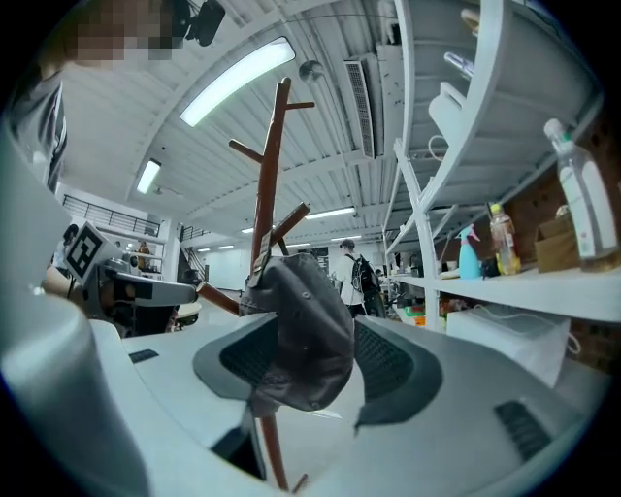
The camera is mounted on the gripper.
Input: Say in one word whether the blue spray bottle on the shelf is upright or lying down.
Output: Upright
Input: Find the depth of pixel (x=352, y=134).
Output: approx. 5.6 ft
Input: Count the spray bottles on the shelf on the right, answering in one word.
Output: One
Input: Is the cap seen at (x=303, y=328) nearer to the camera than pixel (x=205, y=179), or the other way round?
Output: the cap seen at (x=303, y=328)
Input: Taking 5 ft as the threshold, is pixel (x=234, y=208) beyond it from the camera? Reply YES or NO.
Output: YES
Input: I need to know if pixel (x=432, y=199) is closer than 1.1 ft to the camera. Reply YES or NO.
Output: NO
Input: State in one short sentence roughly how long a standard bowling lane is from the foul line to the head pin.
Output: It is about 18 metres (60 feet) long.
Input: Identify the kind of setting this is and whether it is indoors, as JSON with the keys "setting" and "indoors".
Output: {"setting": "workshop or lab", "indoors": true}
